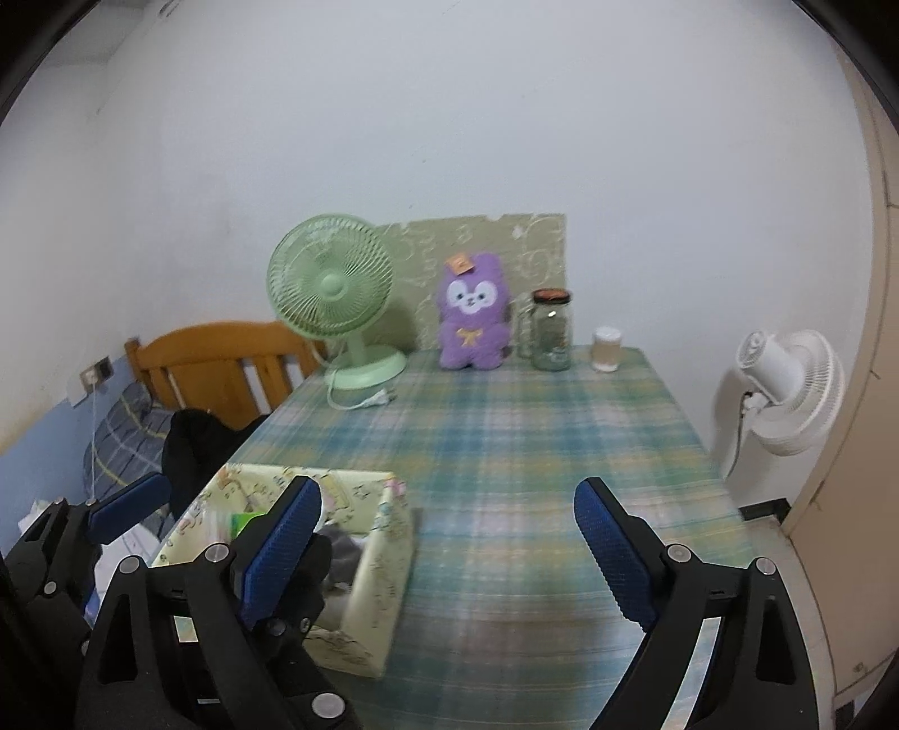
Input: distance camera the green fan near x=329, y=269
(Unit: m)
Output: 0.500 metres.
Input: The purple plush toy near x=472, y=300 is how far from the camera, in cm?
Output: 62.0 centimetres.
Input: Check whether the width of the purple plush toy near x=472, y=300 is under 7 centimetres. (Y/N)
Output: N.
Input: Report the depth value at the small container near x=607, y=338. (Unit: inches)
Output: 22.6 inches.
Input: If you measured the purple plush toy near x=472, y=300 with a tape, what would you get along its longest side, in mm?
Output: 220 millimetres.
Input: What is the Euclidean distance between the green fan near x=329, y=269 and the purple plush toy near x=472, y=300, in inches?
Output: 10.3 inches.
